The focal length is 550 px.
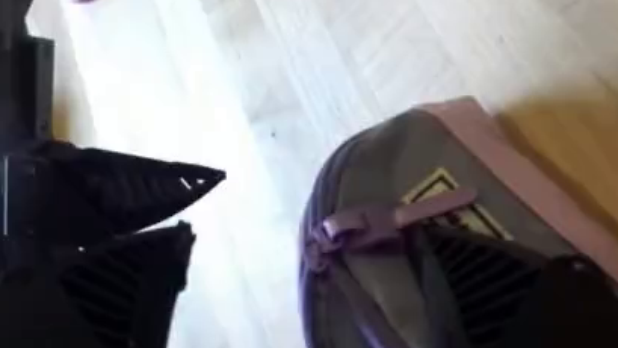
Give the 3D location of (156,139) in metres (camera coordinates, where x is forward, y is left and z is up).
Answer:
(0.449, 0.125, 0.028)

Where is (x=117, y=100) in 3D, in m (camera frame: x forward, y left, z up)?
(0.494, 0.173, 0.066)

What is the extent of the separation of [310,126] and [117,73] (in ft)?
0.806

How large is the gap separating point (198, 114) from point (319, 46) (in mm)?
123

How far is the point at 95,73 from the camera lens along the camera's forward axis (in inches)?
20.59

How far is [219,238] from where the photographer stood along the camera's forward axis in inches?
15.29

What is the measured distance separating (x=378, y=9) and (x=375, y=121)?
6.1cm

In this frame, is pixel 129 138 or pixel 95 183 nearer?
pixel 95 183

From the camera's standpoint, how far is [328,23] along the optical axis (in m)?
0.328

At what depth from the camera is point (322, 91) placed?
32.8 cm

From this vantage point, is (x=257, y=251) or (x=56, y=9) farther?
(x=56, y=9)

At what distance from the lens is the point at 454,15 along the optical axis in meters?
0.272

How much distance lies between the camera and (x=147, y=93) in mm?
461

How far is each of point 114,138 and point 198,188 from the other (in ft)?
0.826

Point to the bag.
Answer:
(438, 230)

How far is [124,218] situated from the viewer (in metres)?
0.264

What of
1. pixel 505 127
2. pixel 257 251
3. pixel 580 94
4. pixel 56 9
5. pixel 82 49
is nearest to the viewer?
pixel 580 94

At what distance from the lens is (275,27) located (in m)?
0.358
